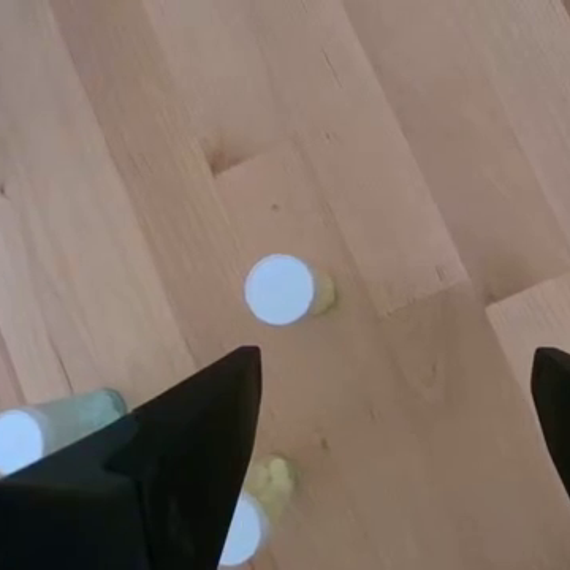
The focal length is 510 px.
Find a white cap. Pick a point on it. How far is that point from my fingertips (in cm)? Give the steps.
Where the fingertips would meet: at (405, 370), depth ~ 10.9 cm
White cap: at (282, 277), depth ~ 19.0 cm
Ahead = object depth - fingertip depth = 19.0 - 10.9 = 8.1 cm
Right of the fingertips ~ -3.7 cm
Down from the fingertips ~ -2.0 cm
Straight-line distance = sqrt(ahead**2 + right**2 + down**2) = sqrt(8.1**2 + (-3.7)**2 + (-2.0)**2) = 9.1 cm
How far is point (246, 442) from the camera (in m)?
0.094
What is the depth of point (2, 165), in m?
0.275
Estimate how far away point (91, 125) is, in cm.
26.9
